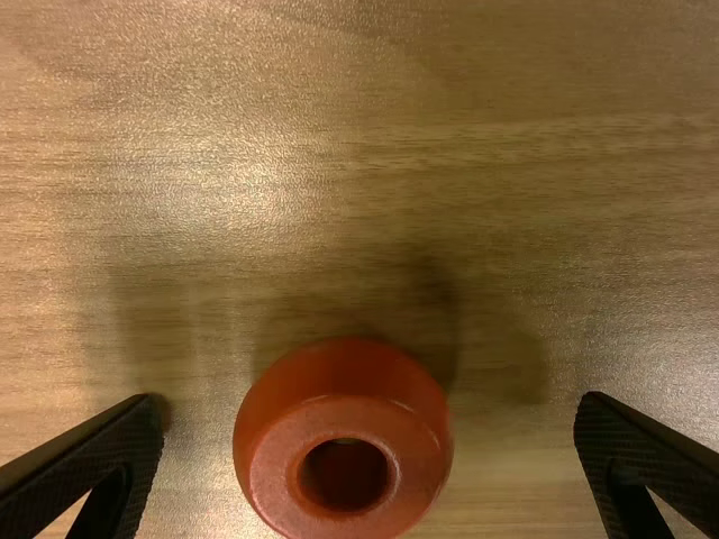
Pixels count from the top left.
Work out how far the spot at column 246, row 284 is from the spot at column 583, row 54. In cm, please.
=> 7.6 centimeters
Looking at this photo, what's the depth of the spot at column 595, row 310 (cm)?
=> 9.4 centimeters
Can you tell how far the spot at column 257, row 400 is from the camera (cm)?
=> 7.9 centimeters
